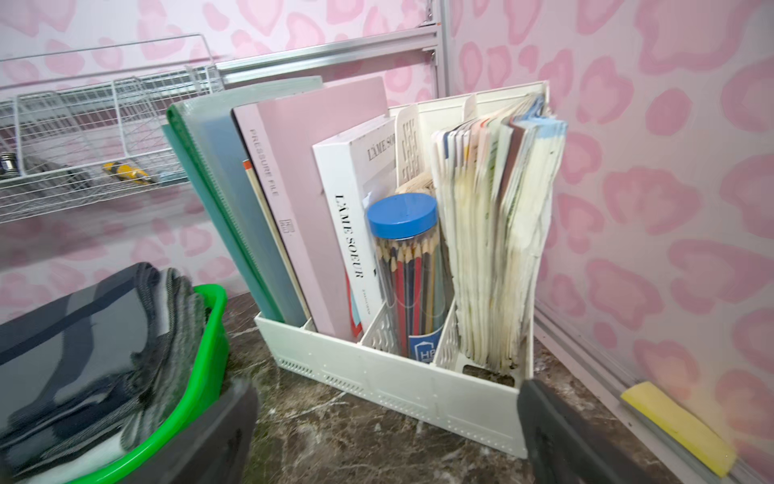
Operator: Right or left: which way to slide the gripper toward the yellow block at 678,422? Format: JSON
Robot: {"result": "right"}
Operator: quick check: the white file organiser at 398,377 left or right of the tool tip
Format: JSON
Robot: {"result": "right"}
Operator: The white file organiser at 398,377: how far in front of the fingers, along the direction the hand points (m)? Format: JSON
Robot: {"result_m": 0.129}
